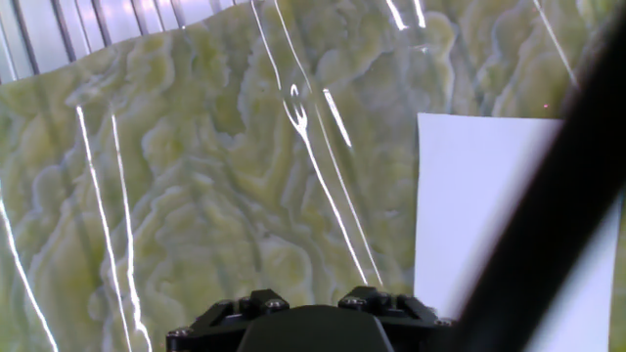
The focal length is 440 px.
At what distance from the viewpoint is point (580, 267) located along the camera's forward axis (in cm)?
47.0

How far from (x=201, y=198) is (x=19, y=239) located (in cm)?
18.6

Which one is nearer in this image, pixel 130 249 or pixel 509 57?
pixel 130 249

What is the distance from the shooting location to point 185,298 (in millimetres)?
449

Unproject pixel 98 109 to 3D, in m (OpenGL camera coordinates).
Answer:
(-0.224, 0.075, -0.455)

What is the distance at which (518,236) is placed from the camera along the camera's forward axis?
0.47 m

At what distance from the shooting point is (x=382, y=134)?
46.6cm

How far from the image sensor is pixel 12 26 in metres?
0.46

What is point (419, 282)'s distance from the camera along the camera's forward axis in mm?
459

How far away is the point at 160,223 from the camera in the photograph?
17.75 inches

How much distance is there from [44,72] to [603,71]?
1.955ft

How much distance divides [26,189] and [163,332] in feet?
0.66

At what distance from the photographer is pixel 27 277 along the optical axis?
44.3cm

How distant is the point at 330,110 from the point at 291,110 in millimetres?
40

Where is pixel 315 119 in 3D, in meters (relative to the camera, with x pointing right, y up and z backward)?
(-0.002, 0.066, -0.464)

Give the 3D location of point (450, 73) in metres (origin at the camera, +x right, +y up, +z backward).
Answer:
(0.144, 0.117, -0.477)

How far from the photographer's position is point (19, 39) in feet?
1.50

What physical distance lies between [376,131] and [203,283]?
0.24 m

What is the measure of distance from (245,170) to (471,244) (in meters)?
0.25
